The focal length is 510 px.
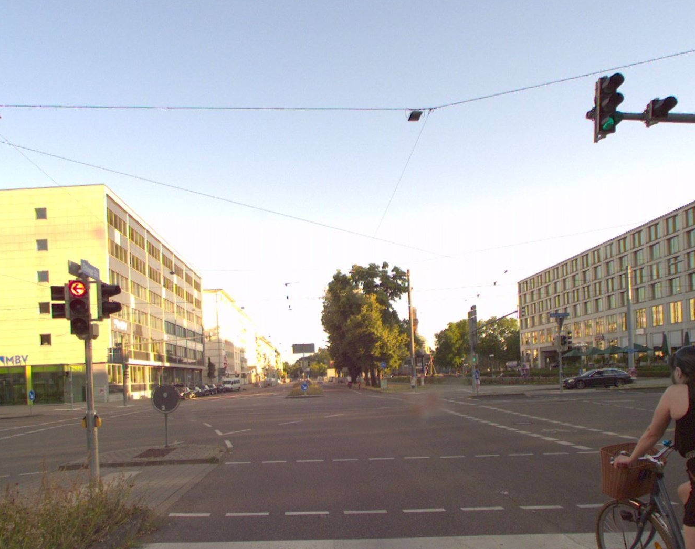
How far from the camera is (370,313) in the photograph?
198 feet

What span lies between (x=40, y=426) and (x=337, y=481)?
1765cm

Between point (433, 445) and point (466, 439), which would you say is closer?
point (433, 445)

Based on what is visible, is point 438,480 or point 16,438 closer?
point 438,480

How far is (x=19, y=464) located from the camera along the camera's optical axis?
10.0 meters

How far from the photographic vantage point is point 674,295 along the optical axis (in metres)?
78.6

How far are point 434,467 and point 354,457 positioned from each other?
1.78 m

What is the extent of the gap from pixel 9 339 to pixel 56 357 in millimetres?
5419

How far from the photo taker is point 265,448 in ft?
36.5

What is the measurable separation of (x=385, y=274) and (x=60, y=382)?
41.5 metres

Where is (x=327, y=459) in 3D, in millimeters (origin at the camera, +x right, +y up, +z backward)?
(-400, -3536, -9473)

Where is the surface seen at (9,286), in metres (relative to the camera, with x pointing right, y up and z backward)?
(-35.67, -1.05, -51.37)

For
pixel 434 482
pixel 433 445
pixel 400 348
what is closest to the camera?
pixel 434 482

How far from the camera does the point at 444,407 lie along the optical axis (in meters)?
21.5

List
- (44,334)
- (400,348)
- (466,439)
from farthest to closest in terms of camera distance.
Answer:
(400,348) > (44,334) > (466,439)

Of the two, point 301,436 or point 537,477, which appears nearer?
point 537,477

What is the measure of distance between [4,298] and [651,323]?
3495 inches

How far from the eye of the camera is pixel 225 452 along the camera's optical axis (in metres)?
9.98

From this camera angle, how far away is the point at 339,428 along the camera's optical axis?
15.0 metres

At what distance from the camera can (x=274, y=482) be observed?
7378 mm

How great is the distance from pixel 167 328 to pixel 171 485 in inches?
2819

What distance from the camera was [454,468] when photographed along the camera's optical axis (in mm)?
8525

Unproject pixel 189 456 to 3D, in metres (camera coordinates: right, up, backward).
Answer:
(-3.11, -3.49, -9.31)
